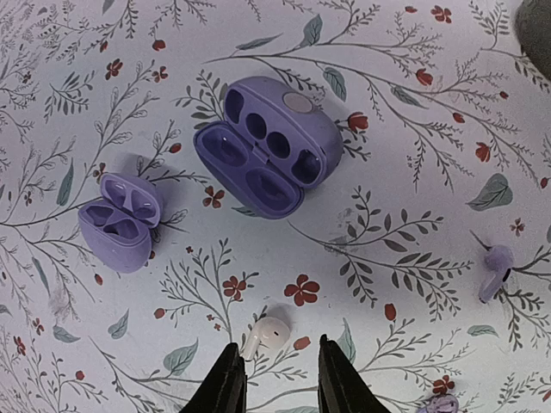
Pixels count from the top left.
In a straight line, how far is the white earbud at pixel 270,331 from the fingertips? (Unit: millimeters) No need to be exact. ~54 mm
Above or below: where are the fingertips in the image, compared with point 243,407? above
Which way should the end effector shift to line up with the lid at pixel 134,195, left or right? left
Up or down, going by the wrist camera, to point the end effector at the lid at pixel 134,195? up
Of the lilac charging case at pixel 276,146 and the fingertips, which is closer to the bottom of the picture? the fingertips
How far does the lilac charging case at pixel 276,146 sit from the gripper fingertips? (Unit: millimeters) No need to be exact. ~87 mm
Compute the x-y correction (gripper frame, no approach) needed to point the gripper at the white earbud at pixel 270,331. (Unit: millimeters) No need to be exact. left: 4 mm, then down: 36 mm
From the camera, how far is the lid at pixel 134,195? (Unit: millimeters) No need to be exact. ~146 mm
